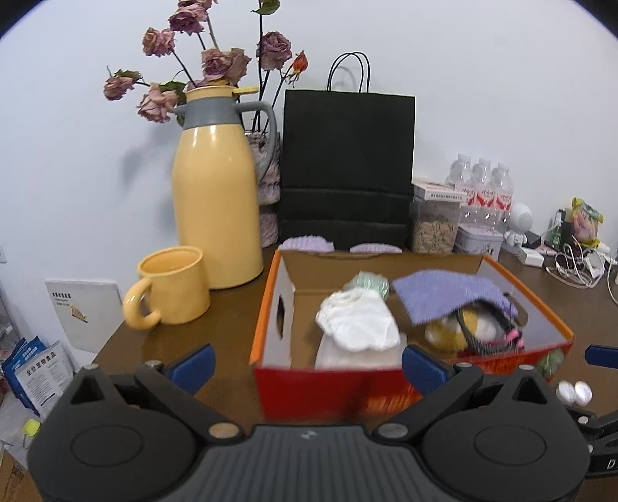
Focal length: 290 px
Checking the purple knitted cloth at [444, 293] against the yellow thermos at [214, 208], the one with less depth is the purple knitted cloth.
Checking the spot at pixel [431, 204] against the open red-and-orange cardboard box at [270, 309], the one with less depth is the open red-and-orange cardboard box at [270, 309].
Checking the spot at pixel [539, 306] against the spot at pixel [176, 452], the one with less depth is the spot at pixel [176, 452].
Checking the spot at pixel [96, 182] against the yellow-and-white plush at [452, 332], the one with less depth is the yellow-and-white plush at [452, 332].
Checking the white cloth at [357, 320] against the spot at pixel [543, 288], the one with less depth is the white cloth at [357, 320].
Checking the spot at pixel [265, 320] against the spot at pixel [522, 228], the one with less depth is the spot at pixel [265, 320].
The estimated distance from the purple knitted cloth at [444, 293] to the open red-and-orange cardboard box at [270, 309] is 0.184 m.
